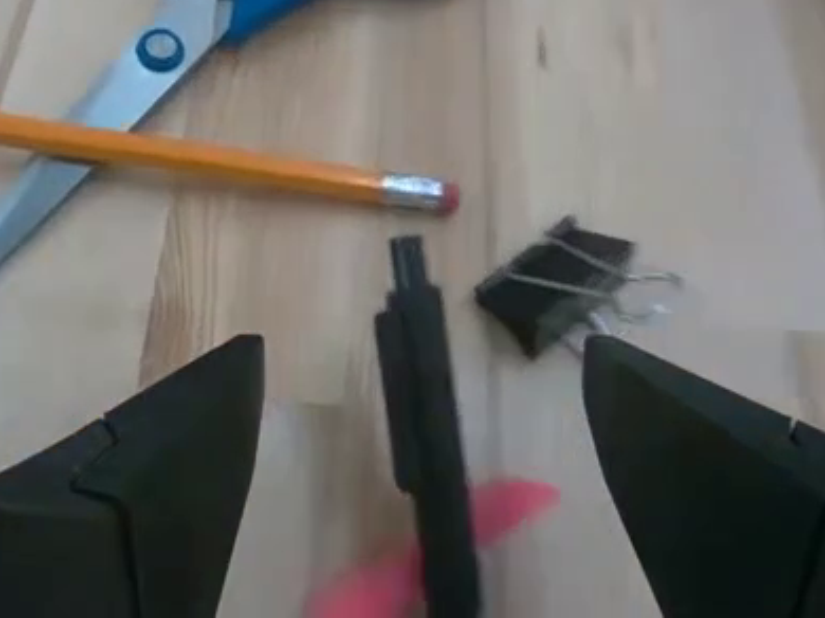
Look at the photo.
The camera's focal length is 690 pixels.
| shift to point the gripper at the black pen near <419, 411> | 1 mm to the left, 11 mm down |
